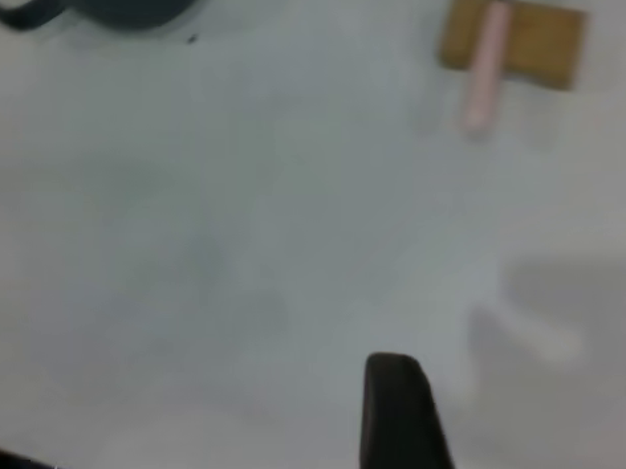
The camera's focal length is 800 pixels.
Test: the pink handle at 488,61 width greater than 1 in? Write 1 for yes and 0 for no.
0

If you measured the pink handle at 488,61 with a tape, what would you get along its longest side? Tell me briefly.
2.5 in, roughly.

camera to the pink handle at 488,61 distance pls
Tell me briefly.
Close to 14.6 in.

